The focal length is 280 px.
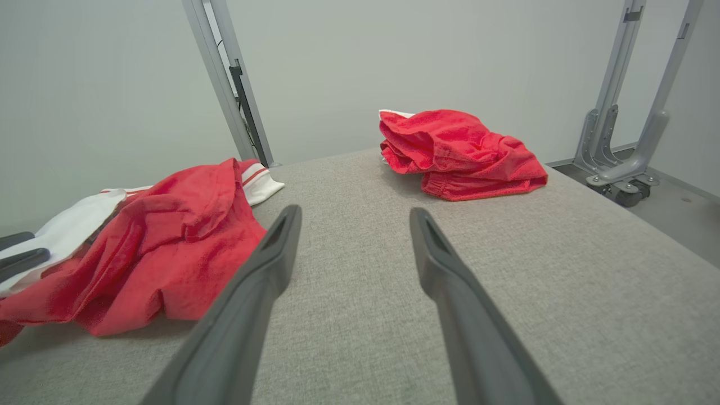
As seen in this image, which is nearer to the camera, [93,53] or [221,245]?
[221,245]

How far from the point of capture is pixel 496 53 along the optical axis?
2.254ft

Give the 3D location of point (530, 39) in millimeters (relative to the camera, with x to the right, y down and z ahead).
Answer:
(433, -402, 680)

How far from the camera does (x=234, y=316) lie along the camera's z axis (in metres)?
0.06

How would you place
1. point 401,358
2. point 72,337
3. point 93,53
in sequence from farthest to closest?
point 93,53 → point 72,337 → point 401,358

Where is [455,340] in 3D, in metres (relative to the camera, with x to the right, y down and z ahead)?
(0.023, 0.034, 0.066)

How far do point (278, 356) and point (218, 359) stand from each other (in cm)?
13.1

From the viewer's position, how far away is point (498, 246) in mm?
224

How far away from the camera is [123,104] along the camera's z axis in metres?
0.59

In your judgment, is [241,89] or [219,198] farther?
[241,89]

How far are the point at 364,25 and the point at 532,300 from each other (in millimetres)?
638

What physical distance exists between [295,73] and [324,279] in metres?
0.57

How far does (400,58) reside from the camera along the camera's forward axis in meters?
0.66

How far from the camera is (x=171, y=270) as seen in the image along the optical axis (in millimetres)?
179

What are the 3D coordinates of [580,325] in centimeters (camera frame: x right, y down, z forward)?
(13.5, 7.8, 16.2)

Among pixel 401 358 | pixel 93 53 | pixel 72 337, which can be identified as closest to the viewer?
pixel 401 358

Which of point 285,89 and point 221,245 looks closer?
point 221,245

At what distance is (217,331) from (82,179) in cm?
88.6

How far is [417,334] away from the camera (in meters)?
0.17

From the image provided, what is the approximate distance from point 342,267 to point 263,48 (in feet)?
1.90

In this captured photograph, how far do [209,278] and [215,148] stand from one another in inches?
23.07

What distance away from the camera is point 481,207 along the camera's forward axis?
10.54 inches

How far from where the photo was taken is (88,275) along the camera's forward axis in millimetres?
189
